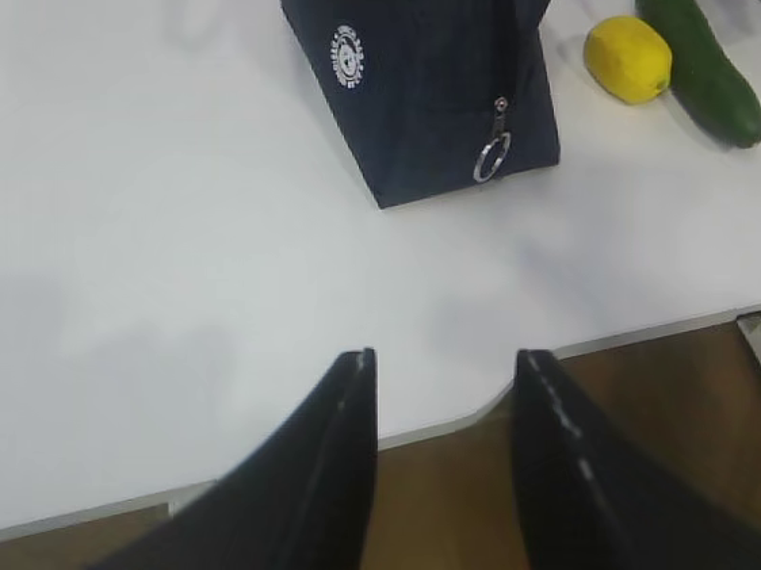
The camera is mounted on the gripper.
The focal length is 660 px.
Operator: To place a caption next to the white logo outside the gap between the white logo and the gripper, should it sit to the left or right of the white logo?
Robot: left
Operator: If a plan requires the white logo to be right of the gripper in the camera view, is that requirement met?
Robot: no
